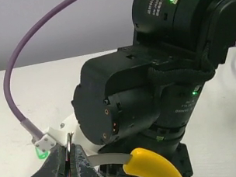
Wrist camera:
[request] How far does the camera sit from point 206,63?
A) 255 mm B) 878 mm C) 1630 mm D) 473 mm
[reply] A
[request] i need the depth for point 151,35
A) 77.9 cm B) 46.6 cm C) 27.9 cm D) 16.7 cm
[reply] C
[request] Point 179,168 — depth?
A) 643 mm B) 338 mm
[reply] B
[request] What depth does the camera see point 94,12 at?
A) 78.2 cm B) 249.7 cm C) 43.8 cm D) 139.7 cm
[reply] A
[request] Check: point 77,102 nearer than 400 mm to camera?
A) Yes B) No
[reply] A
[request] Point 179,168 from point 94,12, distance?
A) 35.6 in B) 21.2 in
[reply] B
